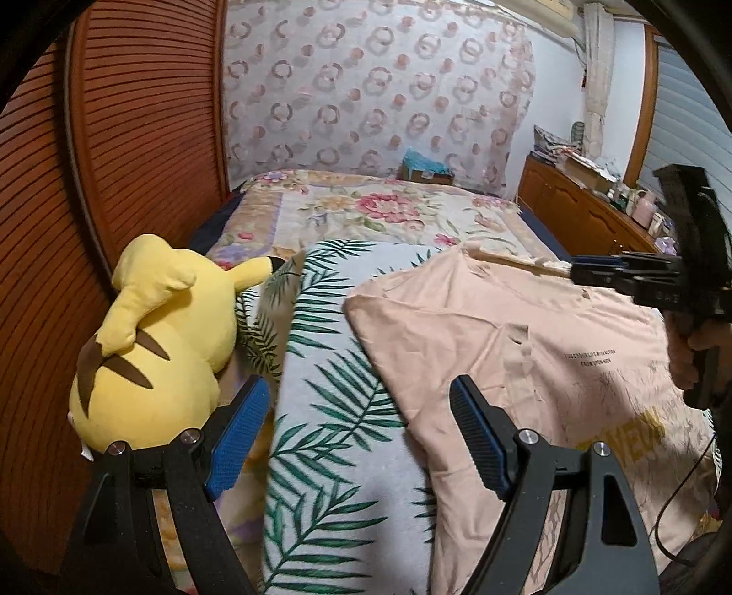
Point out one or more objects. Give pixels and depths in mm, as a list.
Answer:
- leaf-patterned blanket [330, 412]: 175 mm
- small box [425, 169]: 1651 mm
- yellow plush toy [155, 347]: 301 mm
- wooden dresser [576, 206]: 1292 mm
- peach T-shirt [525, 330]: 238 mm
- floral bedspread [375, 211]: 1005 mm

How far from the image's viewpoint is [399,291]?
0.252m

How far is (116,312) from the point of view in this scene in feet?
0.857

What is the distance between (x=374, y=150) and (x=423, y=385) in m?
1.875

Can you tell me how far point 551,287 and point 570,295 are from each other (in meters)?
0.031

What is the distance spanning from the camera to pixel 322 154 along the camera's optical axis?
1691 millimetres

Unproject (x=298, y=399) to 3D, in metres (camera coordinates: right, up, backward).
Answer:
(-0.039, -0.060, -0.179)

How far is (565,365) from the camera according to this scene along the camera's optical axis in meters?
0.211

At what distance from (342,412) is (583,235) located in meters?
1.813

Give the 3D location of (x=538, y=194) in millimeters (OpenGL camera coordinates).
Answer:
(1330, 839, -1656)

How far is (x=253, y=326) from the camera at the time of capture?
0.417 metres

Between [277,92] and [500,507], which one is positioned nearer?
[500,507]

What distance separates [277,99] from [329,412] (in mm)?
1936

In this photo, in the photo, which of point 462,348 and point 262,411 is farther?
point 462,348

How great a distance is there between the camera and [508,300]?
0.269 meters

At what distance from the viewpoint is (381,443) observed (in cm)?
16.1

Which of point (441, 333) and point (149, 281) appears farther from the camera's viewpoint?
point (149, 281)

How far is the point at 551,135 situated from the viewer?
1.480 metres
